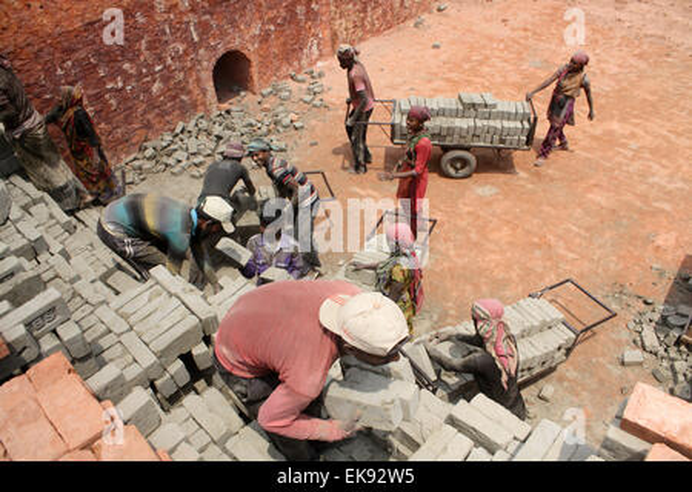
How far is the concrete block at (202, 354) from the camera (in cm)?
418.4
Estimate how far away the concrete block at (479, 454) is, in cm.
311.1
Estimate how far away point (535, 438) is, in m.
3.08
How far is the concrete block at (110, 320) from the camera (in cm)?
408.2
